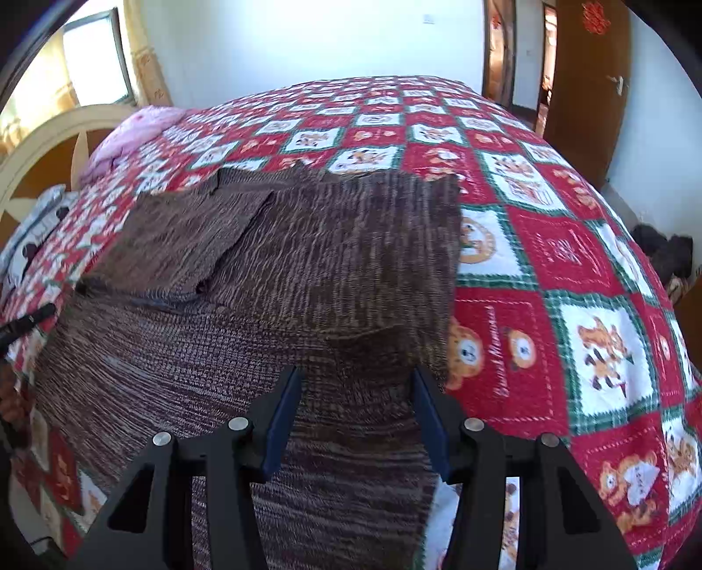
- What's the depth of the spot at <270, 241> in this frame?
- 19.9 cm
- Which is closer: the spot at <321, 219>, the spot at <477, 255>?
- the spot at <477, 255>
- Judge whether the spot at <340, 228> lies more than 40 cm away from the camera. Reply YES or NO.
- NO
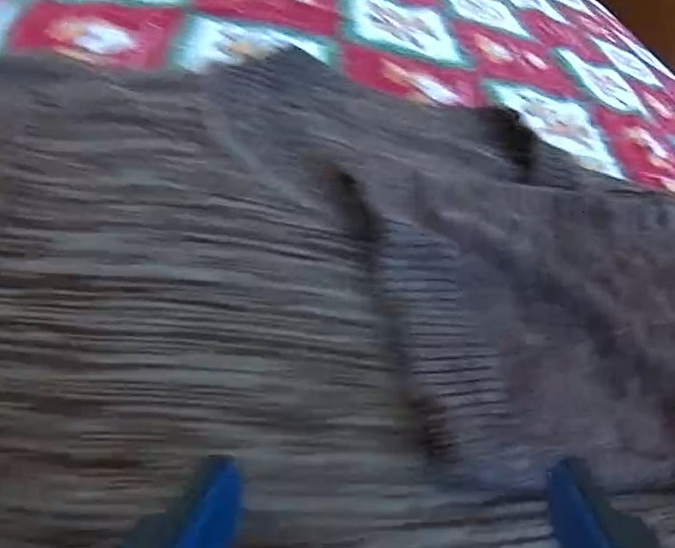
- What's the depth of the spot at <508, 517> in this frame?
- 13.6 cm
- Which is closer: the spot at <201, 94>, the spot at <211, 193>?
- the spot at <211, 193>
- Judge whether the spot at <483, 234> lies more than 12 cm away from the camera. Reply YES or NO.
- YES
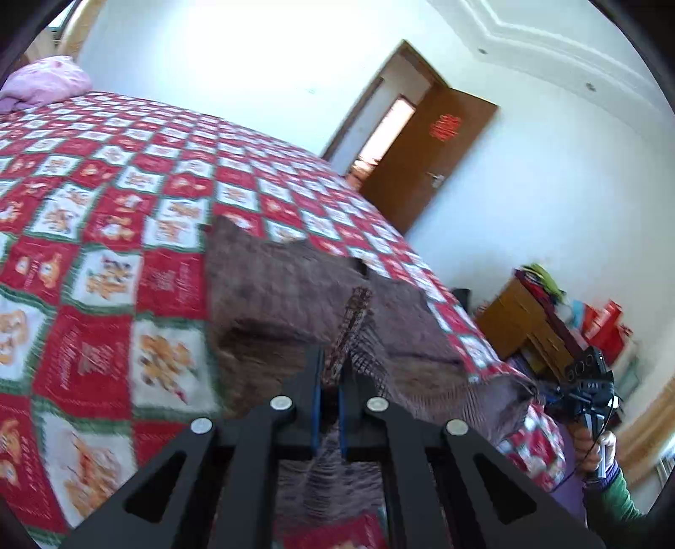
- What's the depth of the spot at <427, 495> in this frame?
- 4.2 cm
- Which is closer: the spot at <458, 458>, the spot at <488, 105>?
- the spot at <458, 458>
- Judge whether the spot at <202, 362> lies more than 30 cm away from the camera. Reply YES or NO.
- NO
